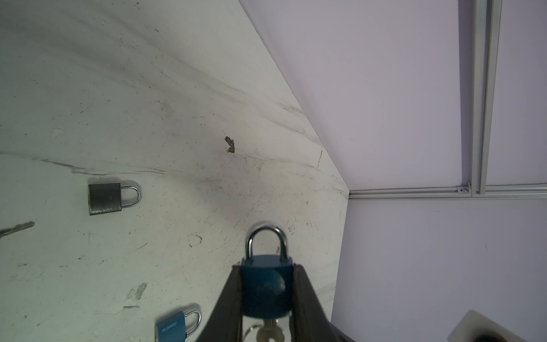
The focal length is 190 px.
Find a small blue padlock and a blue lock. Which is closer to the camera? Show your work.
Small blue padlock: pixel (266, 271), depth ~ 8.4 cm
Blue lock: pixel (171, 331), depth ~ 25.3 cm
Comparison: 8.4 < 25.3
Closer to the camera: small blue padlock
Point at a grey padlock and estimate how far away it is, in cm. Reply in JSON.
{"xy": [105, 194], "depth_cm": 21.9}
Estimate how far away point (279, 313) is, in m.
0.069
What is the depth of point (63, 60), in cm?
21.2
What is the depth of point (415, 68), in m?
0.431
